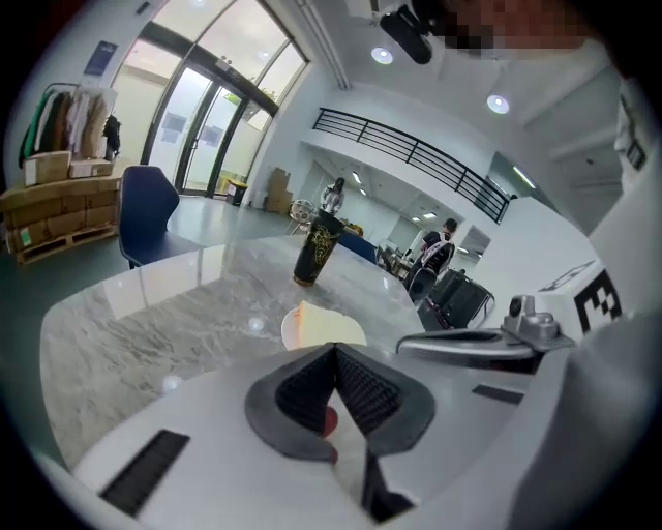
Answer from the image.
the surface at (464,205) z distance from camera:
3131 millimeters
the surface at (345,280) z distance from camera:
554 millimeters
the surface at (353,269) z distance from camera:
693 millimeters
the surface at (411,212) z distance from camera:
5229 millimeters
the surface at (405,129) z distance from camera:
3096 millimeters
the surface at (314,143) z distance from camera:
3769 millimeters
